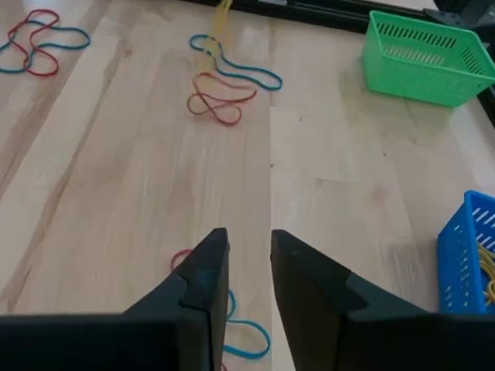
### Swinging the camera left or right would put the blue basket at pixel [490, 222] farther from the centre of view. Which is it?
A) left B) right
A) left

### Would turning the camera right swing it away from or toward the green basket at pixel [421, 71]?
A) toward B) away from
A) toward

